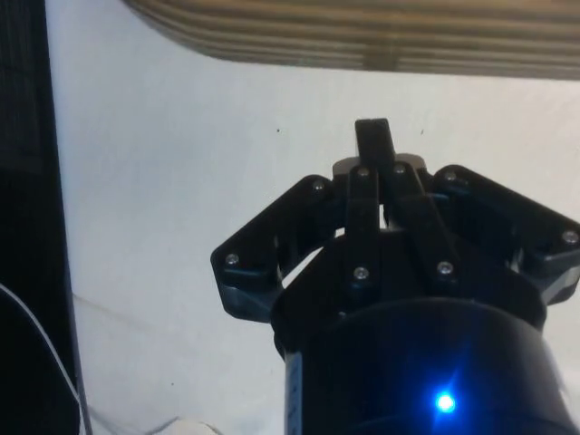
sensor-to-point at [214, 362] distance	67 centimetres
the point at [248, 215]–the point at [515, 83] distance	25 centimetres
est. distance the point at [335, 90] to the point at [159, 144]	16 centimetres
3D dist the point at [177, 329] to the point at [214, 362]	7 centimetres
